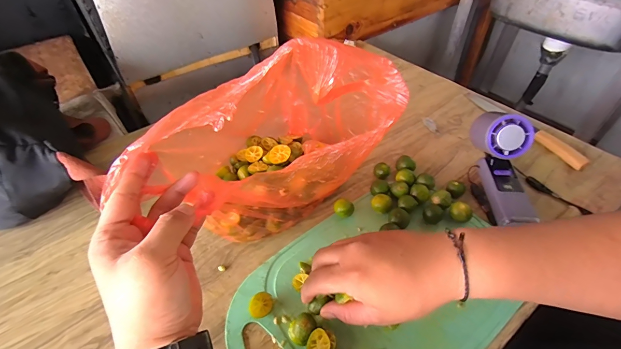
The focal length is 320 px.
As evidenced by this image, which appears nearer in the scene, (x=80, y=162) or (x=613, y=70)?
(x=80, y=162)

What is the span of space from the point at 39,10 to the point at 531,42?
156.9cm

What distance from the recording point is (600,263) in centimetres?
25.6

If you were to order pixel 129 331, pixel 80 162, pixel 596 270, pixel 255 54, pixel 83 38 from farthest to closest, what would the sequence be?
pixel 83 38
pixel 255 54
pixel 80 162
pixel 596 270
pixel 129 331

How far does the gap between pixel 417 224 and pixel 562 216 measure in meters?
0.186

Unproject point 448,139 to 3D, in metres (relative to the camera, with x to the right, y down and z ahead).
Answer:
(0.223, -0.057, 0.526)

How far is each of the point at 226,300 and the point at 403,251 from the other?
201 millimetres

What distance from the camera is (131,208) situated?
0.267 meters

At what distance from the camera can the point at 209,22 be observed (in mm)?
745

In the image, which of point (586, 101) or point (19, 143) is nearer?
point (19, 143)

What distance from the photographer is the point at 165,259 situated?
222mm

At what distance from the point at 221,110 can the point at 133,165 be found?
88mm

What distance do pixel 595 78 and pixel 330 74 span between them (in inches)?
51.76

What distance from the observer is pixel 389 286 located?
270mm

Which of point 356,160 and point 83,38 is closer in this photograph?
point 356,160

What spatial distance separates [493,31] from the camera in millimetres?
1276

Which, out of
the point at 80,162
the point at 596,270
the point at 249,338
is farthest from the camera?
the point at 80,162

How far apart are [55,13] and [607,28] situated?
142.4 cm

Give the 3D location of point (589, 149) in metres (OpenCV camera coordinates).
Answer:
(0.427, -0.038, 0.496)

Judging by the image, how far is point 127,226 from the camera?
257mm

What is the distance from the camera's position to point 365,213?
425 millimetres

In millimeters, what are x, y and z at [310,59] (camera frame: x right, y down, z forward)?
(0, -98, 274)

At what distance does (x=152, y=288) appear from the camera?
0.706 feet
